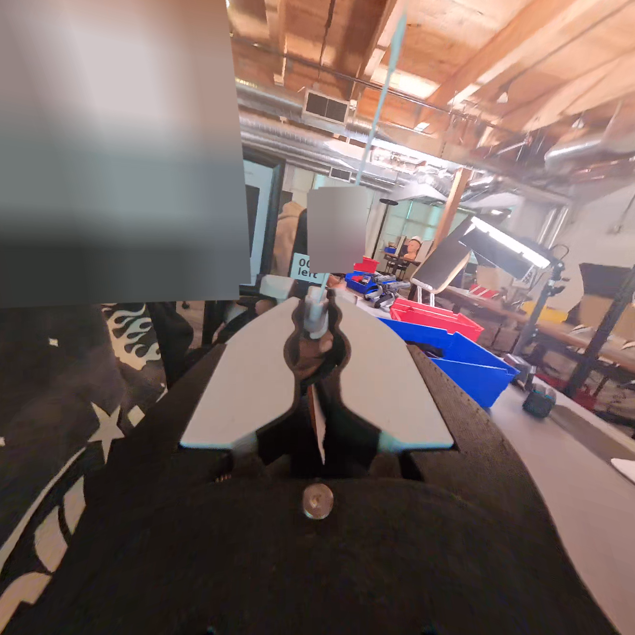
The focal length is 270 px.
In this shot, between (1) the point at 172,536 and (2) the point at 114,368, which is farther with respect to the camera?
(2) the point at 114,368

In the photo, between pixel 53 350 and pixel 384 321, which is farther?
pixel 384 321

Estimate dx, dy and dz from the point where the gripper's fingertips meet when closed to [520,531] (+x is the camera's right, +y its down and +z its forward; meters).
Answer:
(0.038, 0.048, -0.095)

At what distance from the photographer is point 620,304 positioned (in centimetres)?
132.6

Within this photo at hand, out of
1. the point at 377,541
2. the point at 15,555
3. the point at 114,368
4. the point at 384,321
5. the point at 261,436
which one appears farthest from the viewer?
the point at 384,321

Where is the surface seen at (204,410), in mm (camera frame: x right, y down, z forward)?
(-30, 25, 71)

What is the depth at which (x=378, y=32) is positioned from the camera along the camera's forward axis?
297.6 cm

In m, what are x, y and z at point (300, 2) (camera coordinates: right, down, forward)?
(-0.204, -3.704, 3.129)

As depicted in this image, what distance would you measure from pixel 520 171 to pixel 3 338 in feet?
20.786

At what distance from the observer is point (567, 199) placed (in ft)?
15.679

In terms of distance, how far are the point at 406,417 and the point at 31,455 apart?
271 millimetres

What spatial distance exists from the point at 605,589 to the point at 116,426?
21.24 inches

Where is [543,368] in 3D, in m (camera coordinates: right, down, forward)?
(2.370, 0.536, 2.793)

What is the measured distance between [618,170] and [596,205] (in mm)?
893

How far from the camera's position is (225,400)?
0.074 meters

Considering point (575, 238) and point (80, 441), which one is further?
point (575, 238)

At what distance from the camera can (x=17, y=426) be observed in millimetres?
193

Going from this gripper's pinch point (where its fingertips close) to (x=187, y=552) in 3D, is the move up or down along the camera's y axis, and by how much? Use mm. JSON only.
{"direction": "down", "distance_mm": 47}

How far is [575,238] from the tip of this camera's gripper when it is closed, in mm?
6732

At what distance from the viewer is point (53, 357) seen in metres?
0.230

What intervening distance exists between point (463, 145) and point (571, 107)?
1.670 meters

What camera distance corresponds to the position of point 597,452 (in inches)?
20.83

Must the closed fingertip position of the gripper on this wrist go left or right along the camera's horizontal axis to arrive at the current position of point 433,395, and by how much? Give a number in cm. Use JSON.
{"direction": "right", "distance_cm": 3.4}

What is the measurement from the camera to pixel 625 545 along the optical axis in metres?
0.341

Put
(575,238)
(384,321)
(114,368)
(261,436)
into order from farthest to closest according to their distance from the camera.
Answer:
(575,238) → (384,321) → (114,368) → (261,436)

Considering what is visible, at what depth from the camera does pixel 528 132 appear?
12.814 feet
